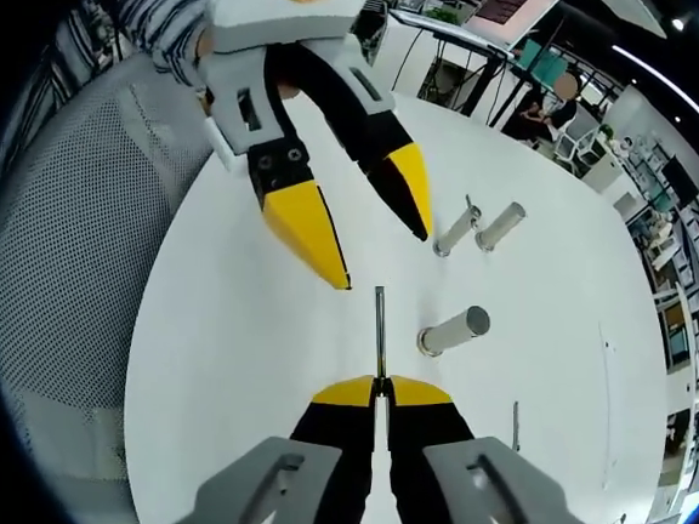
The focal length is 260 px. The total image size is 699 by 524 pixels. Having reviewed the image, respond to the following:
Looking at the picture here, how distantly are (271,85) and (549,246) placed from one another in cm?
38.7

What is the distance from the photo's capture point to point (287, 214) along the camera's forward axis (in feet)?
0.30

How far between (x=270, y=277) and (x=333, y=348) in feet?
0.24

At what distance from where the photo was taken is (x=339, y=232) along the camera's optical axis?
0.751ft

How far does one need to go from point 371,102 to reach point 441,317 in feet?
0.57

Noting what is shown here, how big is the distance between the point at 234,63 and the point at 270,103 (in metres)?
0.03

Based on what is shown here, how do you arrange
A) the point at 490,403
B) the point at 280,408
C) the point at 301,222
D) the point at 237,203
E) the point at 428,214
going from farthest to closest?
the point at 237,203, the point at 490,403, the point at 280,408, the point at 428,214, the point at 301,222

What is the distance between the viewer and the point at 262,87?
90 mm

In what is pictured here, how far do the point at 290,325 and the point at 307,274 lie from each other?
0.04 m

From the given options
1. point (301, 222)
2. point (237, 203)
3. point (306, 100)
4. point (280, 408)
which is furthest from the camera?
point (306, 100)

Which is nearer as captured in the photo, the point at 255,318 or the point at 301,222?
the point at 301,222

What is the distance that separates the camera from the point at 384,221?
246 millimetres

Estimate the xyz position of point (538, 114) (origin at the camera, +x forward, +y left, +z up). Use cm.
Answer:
(143.5, -153.8, 124.5)

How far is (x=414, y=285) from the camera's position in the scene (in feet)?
0.71

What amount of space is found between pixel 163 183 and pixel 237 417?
0.23 m

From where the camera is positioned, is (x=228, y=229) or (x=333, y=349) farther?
(x=228, y=229)

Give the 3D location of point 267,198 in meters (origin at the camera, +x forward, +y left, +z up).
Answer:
(0.091, 0.031, 0.024)

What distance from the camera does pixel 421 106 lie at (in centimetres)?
41.3

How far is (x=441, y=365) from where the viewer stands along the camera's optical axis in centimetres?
18.5

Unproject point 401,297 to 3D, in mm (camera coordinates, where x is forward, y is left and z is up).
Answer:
(209, -43, -30)

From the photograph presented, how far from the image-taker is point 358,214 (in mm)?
244

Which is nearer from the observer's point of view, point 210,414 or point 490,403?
point 210,414

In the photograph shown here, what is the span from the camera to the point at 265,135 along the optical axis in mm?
91
